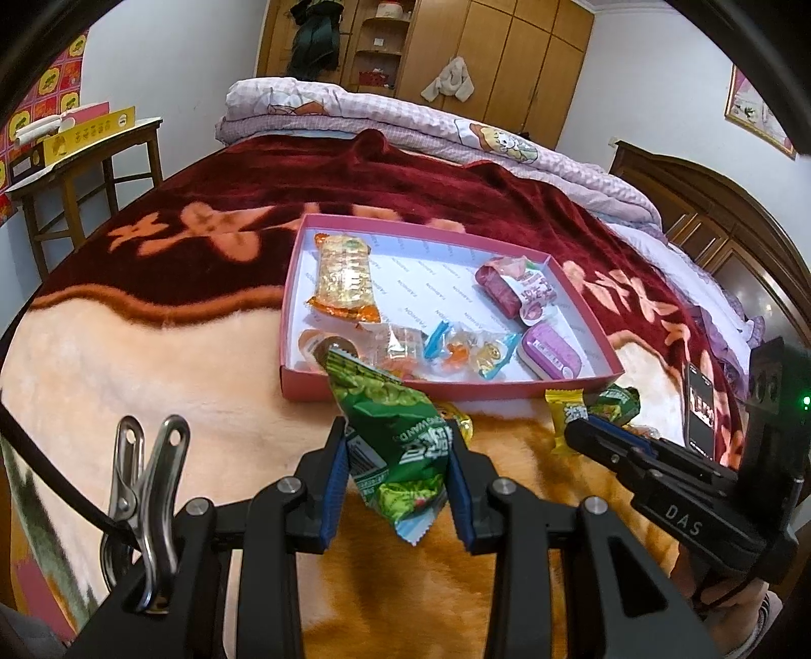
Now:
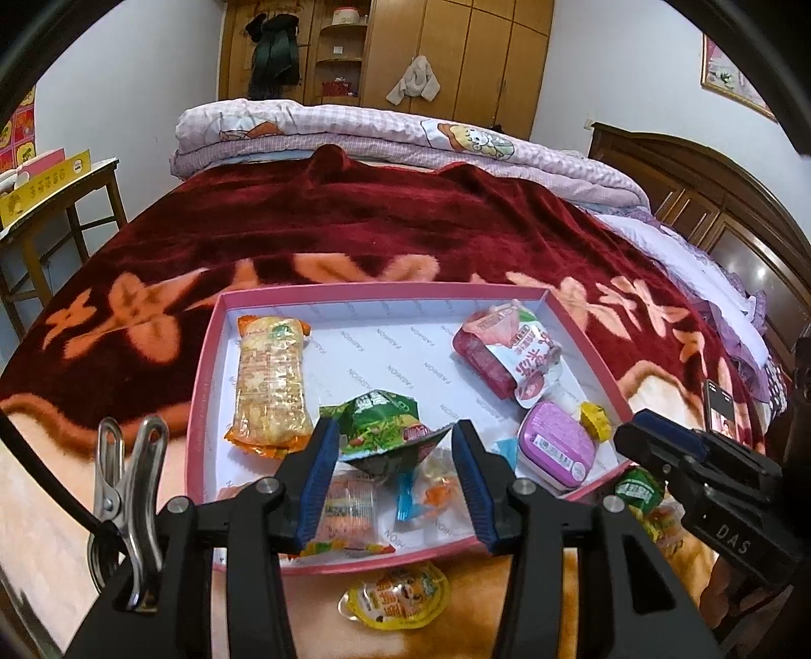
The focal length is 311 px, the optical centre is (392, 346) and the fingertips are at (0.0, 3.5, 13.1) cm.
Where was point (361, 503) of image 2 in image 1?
[413, 344]
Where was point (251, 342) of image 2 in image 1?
[330, 247]
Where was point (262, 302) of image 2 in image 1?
[334, 226]
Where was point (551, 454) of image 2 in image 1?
[546, 355]
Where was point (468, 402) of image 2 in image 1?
[484, 316]
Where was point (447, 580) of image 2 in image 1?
[471, 418]
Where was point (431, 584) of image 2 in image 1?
[459, 417]
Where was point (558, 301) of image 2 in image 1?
[557, 265]
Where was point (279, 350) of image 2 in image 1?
[353, 253]
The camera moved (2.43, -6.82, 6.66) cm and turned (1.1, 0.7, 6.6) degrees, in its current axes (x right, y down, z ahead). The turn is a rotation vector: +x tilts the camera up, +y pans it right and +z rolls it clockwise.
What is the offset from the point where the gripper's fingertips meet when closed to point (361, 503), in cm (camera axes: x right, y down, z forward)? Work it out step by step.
Same point in image 1: (413, 344)
Lens distortion: too large to triangulate
Depth ≈ 12.9 cm
Right of the camera ≈ -1.4 cm
Down from the camera ≈ 7.1 cm
Offset = (right, down, depth) − fingertips = (-1.4, 7.1, 12.9) − (0.0, 3.5, 13.1) = (-1.4, 3.6, -0.2) cm
Would the fingertips close on that exact spot? no
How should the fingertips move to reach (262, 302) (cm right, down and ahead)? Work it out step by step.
Same point in image 1: (334, 226)
Lens distortion: too large to triangulate
Depth ≈ 20.5 cm
Right of the camera ≈ -9.2 cm
Down from the camera ≈ -3.1 cm
Offset = (right, down, depth) − fingertips = (-9.2, -3.1, 20.5) − (0.0, 3.5, 13.1) = (-9.2, -6.6, 7.4) cm
Would the fingertips close on that exact spot? no
